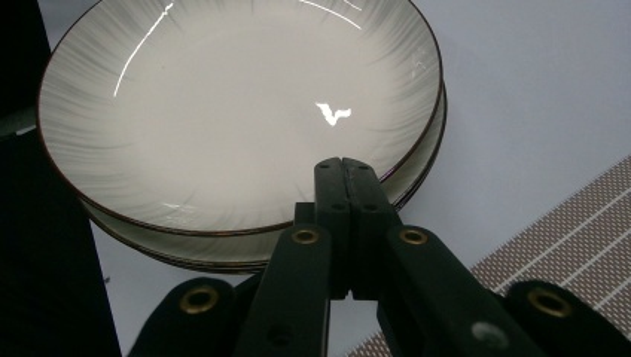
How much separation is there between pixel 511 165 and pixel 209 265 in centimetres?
15.5

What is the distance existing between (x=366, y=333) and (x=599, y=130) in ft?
0.557

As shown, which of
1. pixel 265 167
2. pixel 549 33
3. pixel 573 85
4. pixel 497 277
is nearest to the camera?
pixel 497 277

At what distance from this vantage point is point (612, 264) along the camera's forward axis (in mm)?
137

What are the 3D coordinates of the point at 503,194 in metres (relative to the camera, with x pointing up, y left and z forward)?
(-0.008, -0.094, 0.160)

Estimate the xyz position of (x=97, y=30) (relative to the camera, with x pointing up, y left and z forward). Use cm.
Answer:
(8.5, 12.5, 18.4)

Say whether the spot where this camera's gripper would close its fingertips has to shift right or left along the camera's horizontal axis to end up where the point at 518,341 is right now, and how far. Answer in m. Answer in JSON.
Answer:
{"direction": "right", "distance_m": 0.019}

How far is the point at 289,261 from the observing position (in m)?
0.064

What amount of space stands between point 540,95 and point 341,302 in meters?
0.172

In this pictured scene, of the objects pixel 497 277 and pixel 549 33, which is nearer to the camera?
pixel 497 277

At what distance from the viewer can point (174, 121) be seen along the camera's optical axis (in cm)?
18.3

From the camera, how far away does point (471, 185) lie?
0.536ft

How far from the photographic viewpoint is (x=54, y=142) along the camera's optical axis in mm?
143

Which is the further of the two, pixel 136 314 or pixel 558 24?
pixel 558 24

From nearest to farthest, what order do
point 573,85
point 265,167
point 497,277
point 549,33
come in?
point 497,277 → point 265,167 → point 573,85 → point 549,33

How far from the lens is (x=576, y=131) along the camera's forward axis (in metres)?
0.178

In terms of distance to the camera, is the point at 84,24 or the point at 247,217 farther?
the point at 84,24

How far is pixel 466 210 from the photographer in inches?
6.14

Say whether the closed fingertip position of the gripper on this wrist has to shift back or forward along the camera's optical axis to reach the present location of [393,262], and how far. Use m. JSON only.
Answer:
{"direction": "back", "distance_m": 0.046}

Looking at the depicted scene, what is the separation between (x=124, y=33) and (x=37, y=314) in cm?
19.1

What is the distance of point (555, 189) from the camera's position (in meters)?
0.159

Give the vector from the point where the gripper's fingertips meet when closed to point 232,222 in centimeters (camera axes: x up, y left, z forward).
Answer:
(-1.3, 4.4, 2.8)

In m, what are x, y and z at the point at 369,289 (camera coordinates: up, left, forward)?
(-0.027, -0.013, 0.079)

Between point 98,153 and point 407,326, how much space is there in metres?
0.162

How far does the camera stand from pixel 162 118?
7.27 inches

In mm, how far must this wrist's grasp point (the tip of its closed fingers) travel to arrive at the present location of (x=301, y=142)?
66

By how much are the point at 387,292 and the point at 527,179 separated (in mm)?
131
